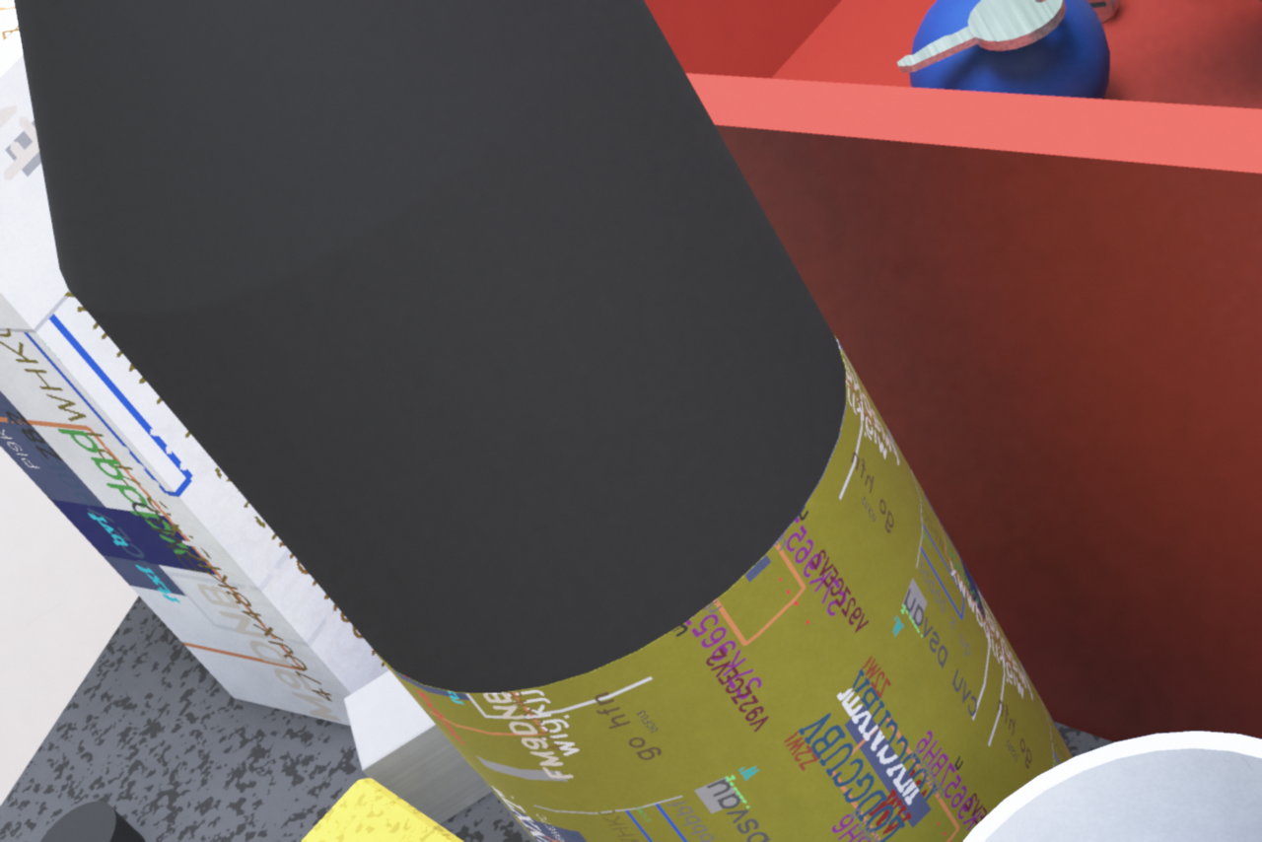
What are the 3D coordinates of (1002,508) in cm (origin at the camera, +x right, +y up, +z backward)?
(7.1, -1.7, -39.0)

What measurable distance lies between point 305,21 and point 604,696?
0.106 m

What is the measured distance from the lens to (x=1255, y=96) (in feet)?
1.866

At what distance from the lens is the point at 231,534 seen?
0.512 metres

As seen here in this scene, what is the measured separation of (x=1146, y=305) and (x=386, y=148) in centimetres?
12.9

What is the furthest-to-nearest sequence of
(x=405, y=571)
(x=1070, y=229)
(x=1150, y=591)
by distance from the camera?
1. (x=1150, y=591)
2. (x=1070, y=229)
3. (x=405, y=571)

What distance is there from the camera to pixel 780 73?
70.6 cm

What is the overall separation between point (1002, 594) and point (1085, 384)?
0.089 metres

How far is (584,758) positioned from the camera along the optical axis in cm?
30.2

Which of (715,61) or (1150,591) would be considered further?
(715,61)

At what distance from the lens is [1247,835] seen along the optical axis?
31.1cm

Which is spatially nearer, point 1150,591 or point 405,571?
point 405,571

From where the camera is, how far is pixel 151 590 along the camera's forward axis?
564 millimetres

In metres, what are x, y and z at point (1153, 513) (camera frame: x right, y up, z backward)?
(0.091, -0.016, -0.356)

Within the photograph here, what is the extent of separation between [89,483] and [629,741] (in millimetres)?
268

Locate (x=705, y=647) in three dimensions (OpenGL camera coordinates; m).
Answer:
(0.011, -0.032, -0.290)

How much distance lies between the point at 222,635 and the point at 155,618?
0.325ft

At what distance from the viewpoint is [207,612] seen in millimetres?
554

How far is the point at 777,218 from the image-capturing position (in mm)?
363

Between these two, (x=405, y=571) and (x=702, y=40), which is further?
(x=702, y=40)

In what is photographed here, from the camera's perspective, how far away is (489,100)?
0.247 metres

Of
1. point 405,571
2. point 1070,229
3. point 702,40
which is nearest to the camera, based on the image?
point 405,571

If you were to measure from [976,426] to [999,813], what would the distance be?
0.085m
